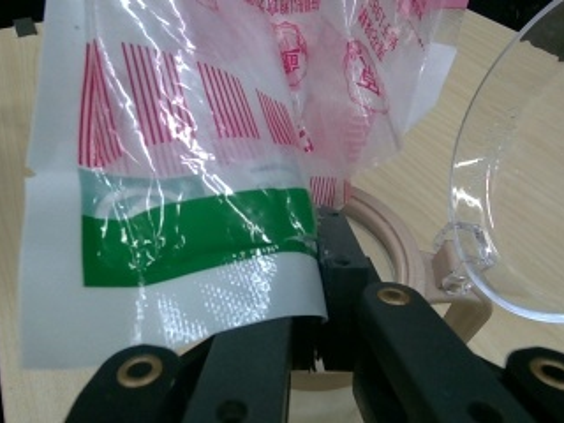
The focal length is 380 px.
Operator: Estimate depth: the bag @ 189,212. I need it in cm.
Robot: Roughly 7.6 centimetres from the viewpoint.
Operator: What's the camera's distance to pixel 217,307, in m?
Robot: Maybe 0.072 metres.
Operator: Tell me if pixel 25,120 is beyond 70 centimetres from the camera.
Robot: no
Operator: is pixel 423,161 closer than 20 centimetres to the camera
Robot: no
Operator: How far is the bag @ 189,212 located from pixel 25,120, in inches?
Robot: Around 12.8 inches.
